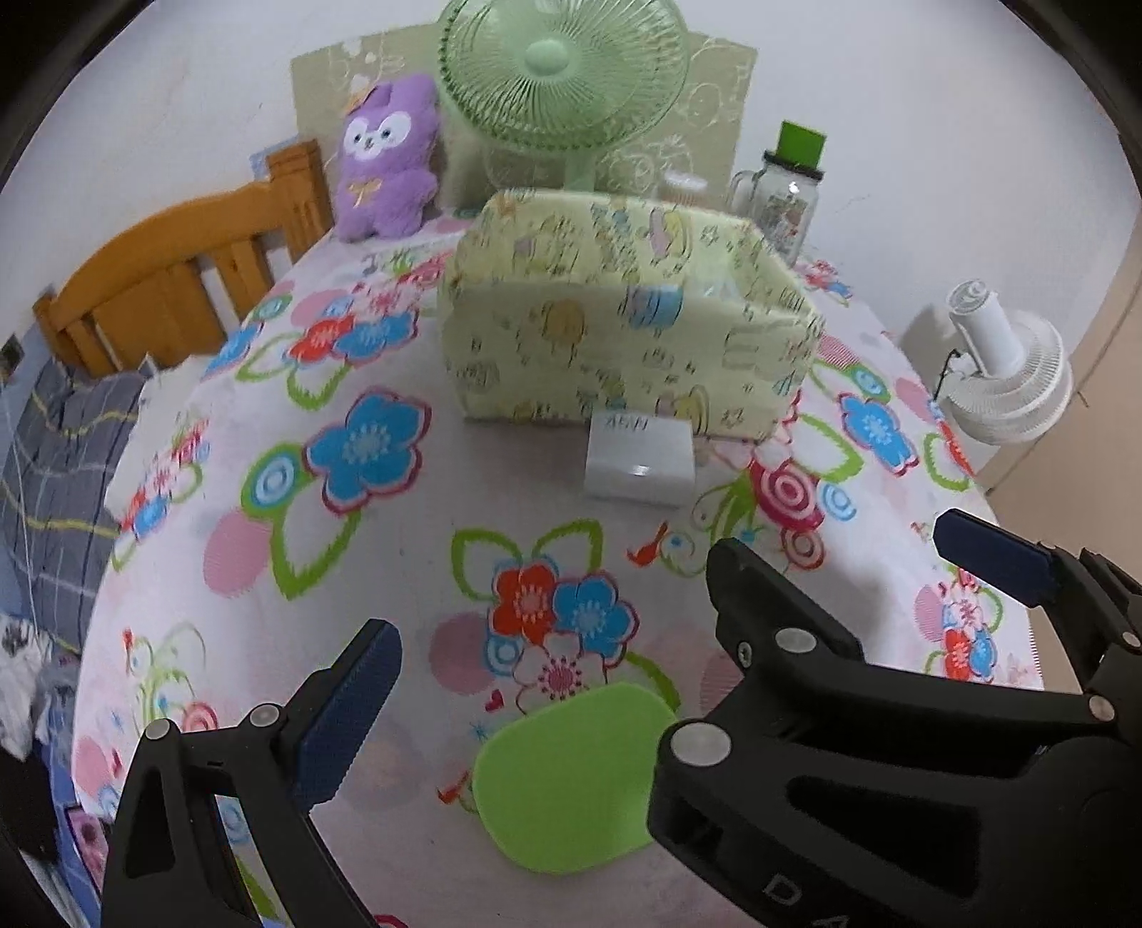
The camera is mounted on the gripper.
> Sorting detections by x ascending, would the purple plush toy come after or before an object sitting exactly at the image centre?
before
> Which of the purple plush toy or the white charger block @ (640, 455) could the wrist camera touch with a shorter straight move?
the white charger block
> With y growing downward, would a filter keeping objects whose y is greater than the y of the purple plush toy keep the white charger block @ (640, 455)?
yes
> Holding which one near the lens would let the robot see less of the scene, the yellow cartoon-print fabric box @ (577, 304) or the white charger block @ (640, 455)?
the yellow cartoon-print fabric box
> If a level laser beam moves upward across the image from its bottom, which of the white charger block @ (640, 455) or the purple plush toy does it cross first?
the white charger block
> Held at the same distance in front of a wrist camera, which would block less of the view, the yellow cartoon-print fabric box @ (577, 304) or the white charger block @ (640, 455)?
the white charger block
